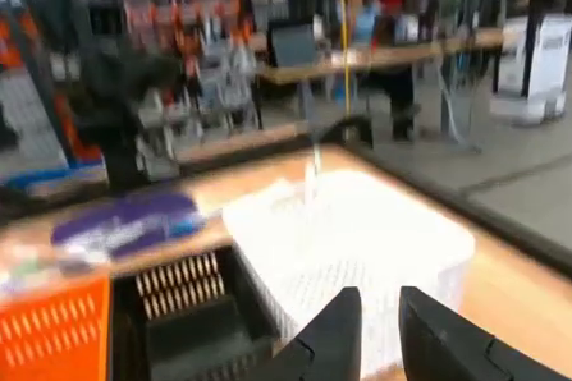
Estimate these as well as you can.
The side-to-side move that centers the gripper on the orange basket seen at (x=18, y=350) is 28.3 cm to the left.
The tool-frame vertical offset from the gripper line to the orange basket comes out to 16.2 cm down.
